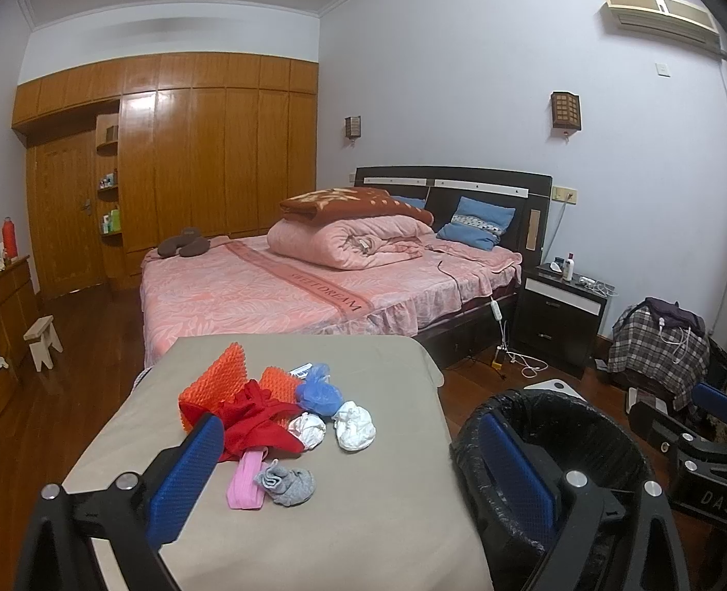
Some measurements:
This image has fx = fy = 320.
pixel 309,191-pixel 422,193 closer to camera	Pixel 422,193
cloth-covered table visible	YES
